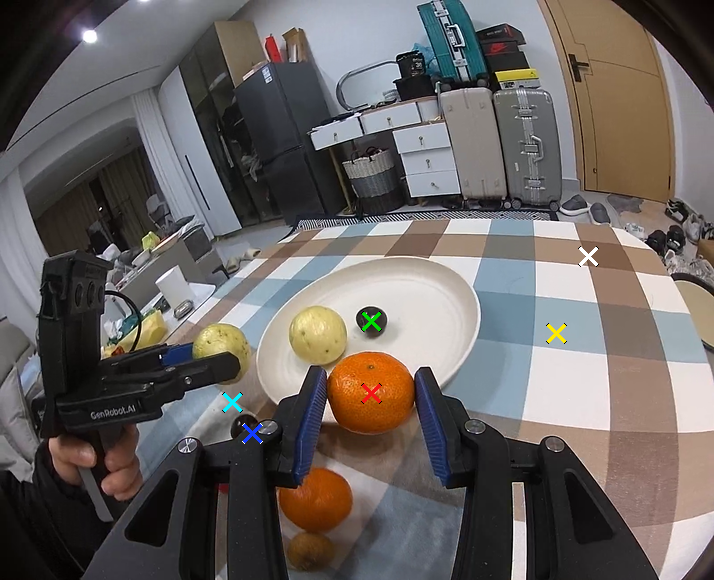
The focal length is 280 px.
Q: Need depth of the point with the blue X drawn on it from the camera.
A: 7.3 cm
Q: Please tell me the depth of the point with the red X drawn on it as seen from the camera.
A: 11.3 cm
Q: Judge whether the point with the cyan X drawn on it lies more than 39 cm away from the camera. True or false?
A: false
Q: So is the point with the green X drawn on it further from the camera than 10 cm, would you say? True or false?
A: true
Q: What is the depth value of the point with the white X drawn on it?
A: 25.4 cm
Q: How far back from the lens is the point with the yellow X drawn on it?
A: 19.4 cm
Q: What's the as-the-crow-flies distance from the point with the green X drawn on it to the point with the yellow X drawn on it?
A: 16.5 cm
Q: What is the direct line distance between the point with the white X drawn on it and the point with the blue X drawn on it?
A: 36.9 cm
